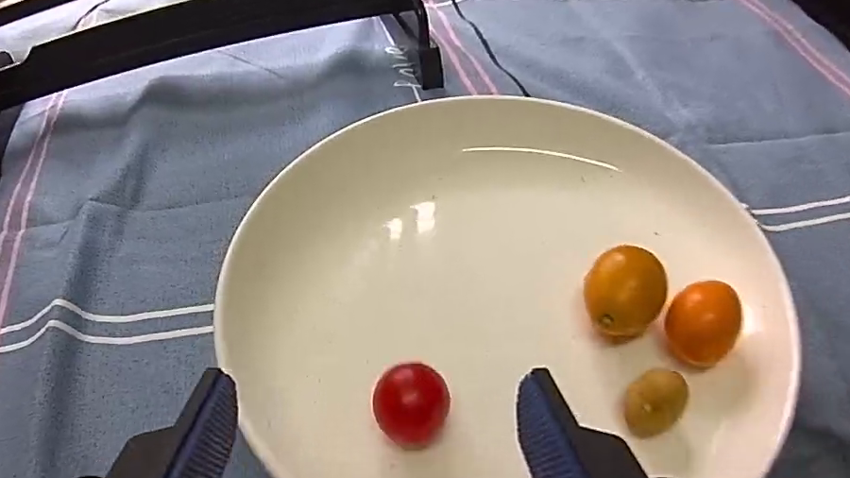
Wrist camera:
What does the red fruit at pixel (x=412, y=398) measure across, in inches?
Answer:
about 1.1 in
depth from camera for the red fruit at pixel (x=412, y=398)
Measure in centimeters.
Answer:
about 20.2 cm
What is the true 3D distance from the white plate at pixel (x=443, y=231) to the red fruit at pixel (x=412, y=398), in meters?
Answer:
about 0.111 m
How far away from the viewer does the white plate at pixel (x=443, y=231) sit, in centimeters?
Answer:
about 29.3 cm
